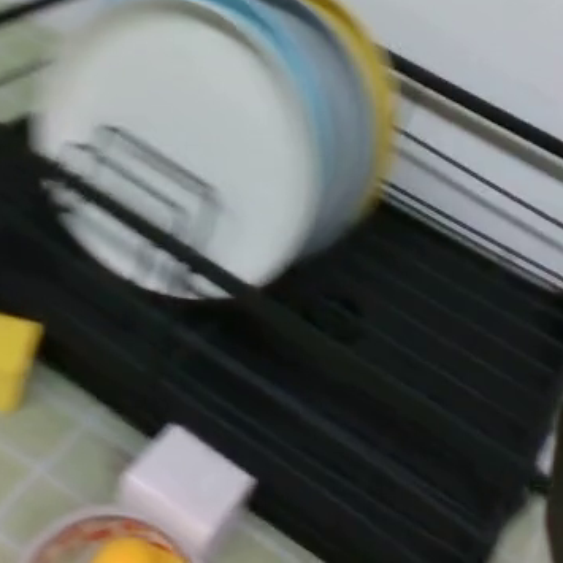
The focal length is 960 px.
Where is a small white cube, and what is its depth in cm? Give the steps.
Location: (180, 484)
Opposite edges: (138, 456), (232, 523)
Size in pixels = √((232 − 138)² + (523 − 456)²) = 115 px
True size ≈ 6.0 cm
Depth = focal length × true size ÷ size in pixels = 960 × 6.0 ÷ 115 = 50.1 cm
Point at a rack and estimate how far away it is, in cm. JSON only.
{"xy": [387, 384], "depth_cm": 44.2}
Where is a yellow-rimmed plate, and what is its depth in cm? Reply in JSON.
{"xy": [373, 64], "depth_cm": 59.9}
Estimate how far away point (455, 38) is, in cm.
70.9
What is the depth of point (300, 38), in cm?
55.8
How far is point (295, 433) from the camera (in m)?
0.555
